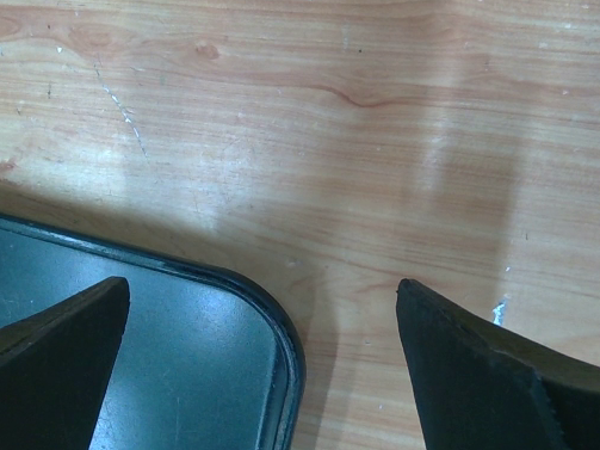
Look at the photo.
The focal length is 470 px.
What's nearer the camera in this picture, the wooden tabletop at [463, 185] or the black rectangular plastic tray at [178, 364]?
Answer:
The wooden tabletop
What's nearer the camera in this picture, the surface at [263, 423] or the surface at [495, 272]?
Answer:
The surface at [495, 272]
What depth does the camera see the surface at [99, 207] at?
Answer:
0.193 meters
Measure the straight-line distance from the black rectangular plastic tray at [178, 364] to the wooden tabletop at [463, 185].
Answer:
0.137 meters
